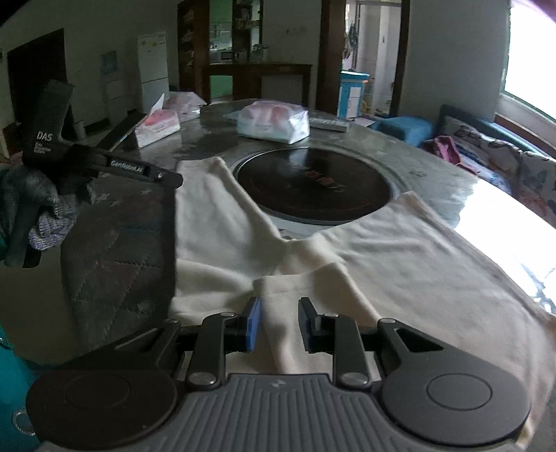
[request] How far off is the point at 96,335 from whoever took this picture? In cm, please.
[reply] 16.0
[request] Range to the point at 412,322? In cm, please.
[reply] 17.6
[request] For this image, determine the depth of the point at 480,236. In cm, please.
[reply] 27.0
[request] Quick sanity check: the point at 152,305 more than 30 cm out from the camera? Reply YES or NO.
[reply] NO
